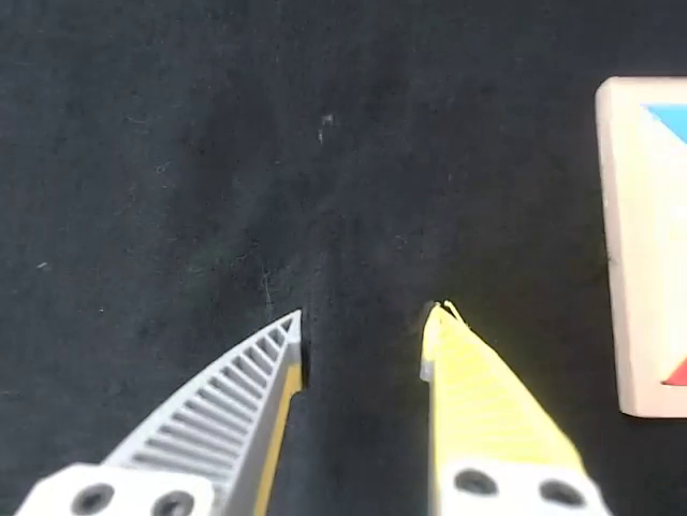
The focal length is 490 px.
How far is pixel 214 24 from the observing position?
17.7 centimetres

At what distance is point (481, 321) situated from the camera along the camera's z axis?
6.55 inches

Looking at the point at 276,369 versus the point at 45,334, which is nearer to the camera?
the point at 276,369

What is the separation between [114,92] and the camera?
0.172 m

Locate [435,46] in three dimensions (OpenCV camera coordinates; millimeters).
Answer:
(38, -74, 178)

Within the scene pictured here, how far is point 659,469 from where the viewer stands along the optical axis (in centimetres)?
16.4

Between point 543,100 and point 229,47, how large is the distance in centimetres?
11.5

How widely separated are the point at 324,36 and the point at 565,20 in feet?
0.294

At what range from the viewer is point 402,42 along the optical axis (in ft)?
0.585

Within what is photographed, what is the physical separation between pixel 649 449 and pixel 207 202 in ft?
0.562

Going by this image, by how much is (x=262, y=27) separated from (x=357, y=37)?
1.37 inches

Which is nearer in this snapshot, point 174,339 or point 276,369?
point 276,369

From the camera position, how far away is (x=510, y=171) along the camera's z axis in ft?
0.569

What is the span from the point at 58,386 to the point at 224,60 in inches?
4.88

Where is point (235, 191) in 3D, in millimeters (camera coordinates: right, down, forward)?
(-33, -21, 169)

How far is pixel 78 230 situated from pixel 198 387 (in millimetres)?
97

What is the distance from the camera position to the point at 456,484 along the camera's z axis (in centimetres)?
7.4

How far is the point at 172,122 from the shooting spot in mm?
171

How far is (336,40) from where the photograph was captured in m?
0.177

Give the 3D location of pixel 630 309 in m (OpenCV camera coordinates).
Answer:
(0.102, 0.020, 0.167)

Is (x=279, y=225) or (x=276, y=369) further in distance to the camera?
(x=279, y=225)
